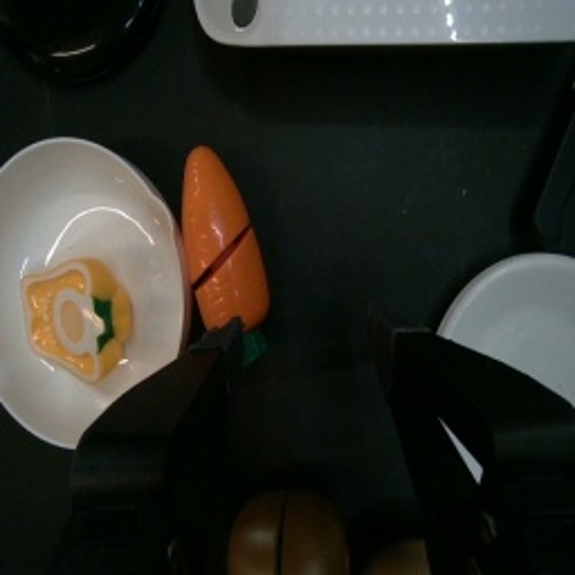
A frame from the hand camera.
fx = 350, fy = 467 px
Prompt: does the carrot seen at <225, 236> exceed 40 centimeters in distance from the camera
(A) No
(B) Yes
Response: A

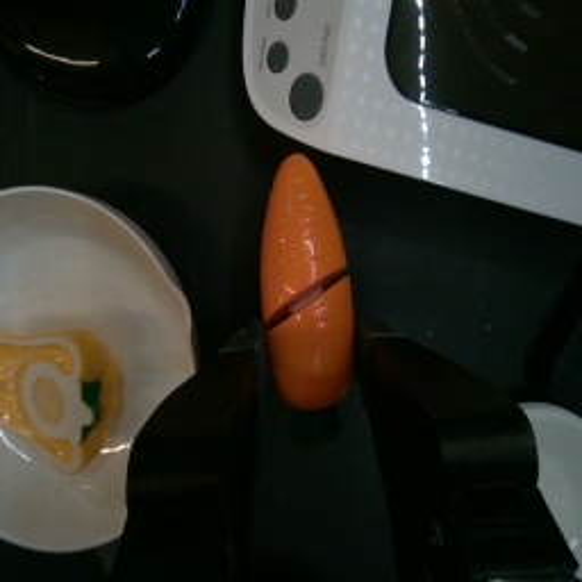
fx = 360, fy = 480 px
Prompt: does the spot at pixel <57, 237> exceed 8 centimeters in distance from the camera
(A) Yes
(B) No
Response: A

